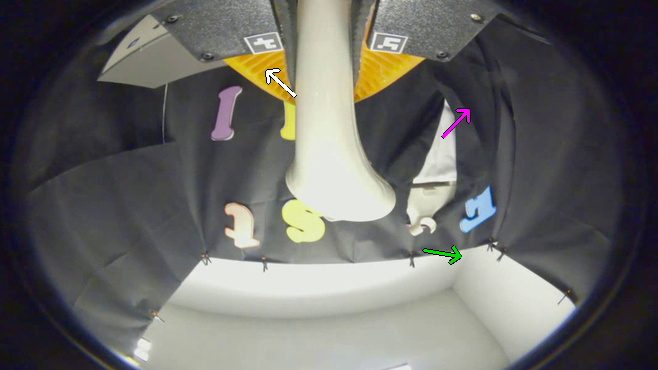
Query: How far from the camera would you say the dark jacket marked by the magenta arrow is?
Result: 30.2 cm
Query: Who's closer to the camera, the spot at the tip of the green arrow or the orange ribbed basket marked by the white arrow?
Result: the orange ribbed basket marked by the white arrow
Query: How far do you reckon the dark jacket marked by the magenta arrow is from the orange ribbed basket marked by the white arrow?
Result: 38.5 cm
